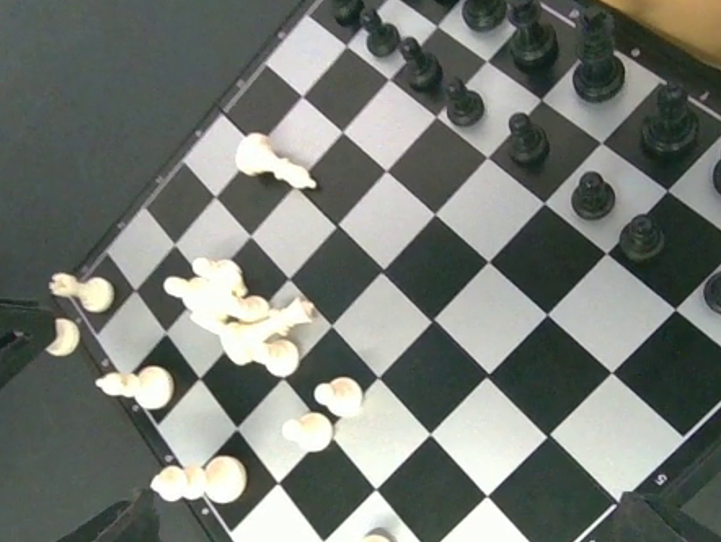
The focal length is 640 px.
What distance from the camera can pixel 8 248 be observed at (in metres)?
0.392

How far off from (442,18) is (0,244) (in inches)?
11.65

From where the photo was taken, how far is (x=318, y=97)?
30.7 cm

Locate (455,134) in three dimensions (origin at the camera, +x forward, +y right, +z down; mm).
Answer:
(274, 41, -57)

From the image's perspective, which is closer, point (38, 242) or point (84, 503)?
point (84, 503)

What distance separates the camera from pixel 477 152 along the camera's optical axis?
26.8 centimetres

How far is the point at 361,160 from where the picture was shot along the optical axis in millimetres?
289

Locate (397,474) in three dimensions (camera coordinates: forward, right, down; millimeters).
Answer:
(247, 15, 80)

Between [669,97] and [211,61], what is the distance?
0.245 meters

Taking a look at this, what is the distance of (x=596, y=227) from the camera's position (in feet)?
0.791

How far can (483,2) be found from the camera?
0.276 meters

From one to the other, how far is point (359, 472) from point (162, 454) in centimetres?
10.0

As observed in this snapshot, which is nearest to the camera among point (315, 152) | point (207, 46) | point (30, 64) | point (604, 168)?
point (604, 168)

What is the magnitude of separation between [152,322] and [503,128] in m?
0.187

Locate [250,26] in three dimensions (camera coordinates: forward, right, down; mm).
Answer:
(356, -60, -133)

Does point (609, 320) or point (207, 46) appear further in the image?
point (207, 46)

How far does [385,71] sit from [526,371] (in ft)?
0.491

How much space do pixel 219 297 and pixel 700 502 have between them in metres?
0.207

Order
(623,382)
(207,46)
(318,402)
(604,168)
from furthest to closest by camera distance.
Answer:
(207,46)
(318,402)
(604,168)
(623,382)

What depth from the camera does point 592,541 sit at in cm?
21.4

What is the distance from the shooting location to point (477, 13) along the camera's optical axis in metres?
0.277

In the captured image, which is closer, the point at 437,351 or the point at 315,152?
the point at 437,351

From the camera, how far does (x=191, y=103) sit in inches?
14.14
